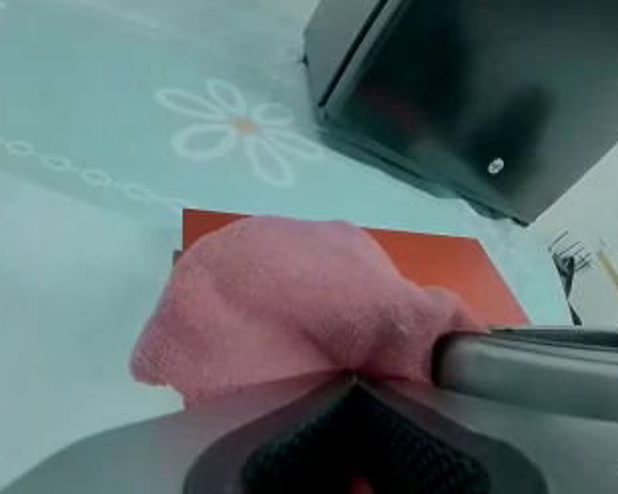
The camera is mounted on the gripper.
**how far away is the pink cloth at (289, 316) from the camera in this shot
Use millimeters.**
112

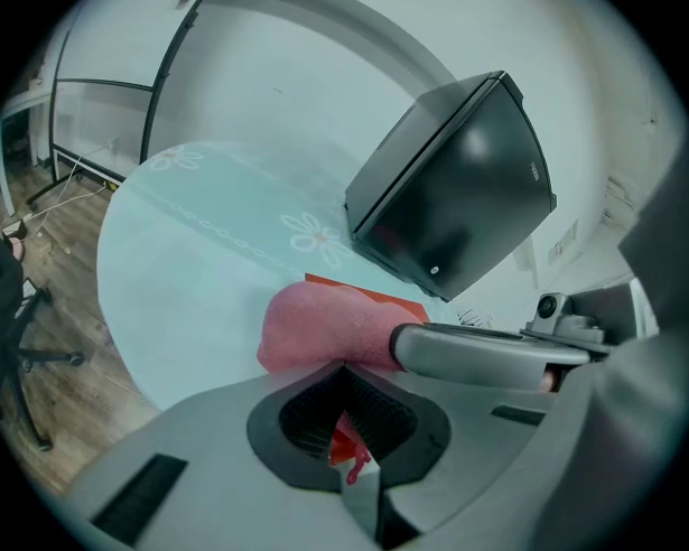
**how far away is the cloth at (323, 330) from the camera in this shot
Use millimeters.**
110

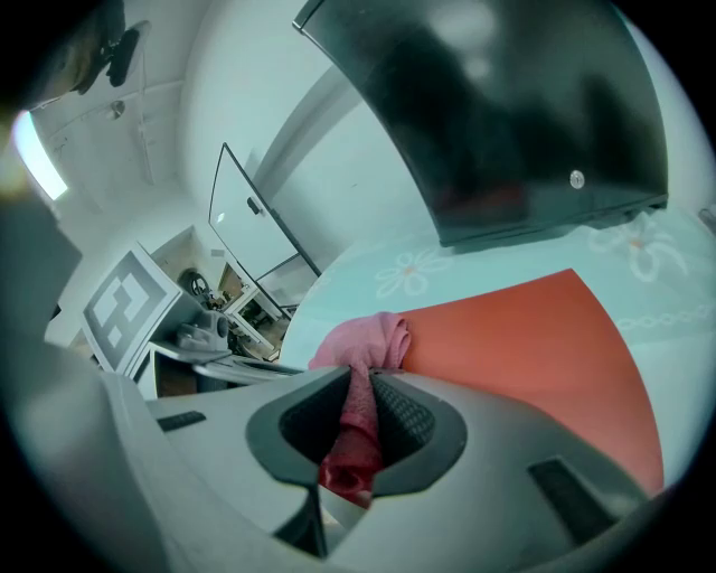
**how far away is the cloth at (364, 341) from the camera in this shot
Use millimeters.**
128

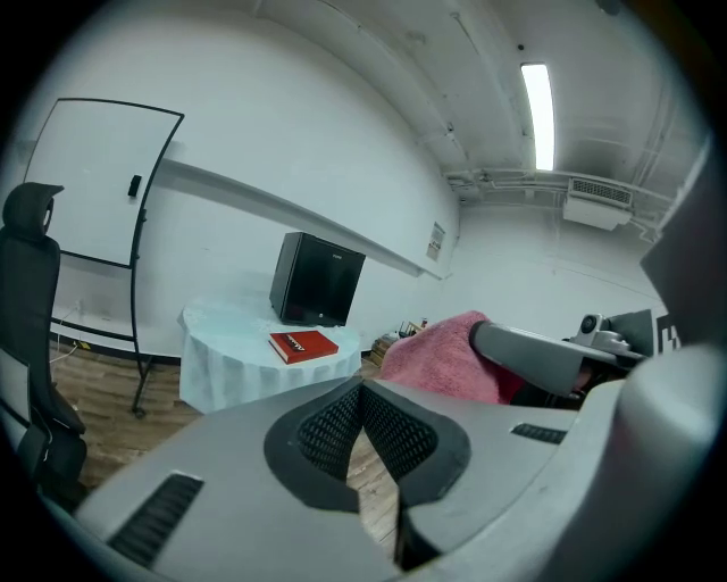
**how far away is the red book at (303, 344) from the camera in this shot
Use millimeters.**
632

